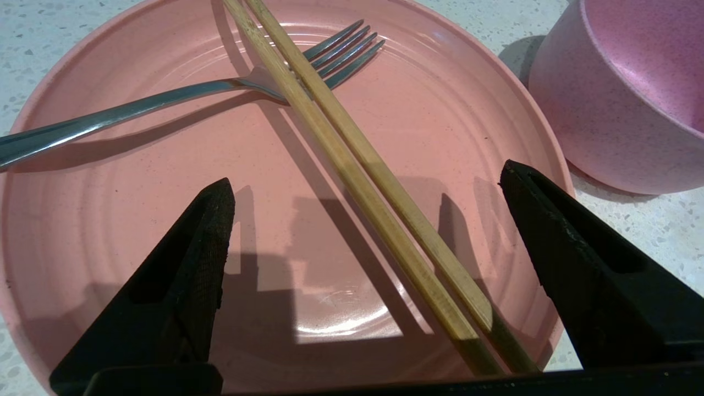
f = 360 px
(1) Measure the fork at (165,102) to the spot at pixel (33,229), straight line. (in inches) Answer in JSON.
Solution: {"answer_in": 2.3}
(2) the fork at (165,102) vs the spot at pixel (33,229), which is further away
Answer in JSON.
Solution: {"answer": "fork at (165,102)"}
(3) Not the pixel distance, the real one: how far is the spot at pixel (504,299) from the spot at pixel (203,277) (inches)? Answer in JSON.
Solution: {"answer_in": 4.2}
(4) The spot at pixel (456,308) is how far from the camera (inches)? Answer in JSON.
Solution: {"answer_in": 4.0}
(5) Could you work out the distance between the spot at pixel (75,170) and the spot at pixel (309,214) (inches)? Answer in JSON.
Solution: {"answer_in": 3.3}
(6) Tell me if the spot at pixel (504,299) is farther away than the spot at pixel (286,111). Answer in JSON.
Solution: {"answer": false}
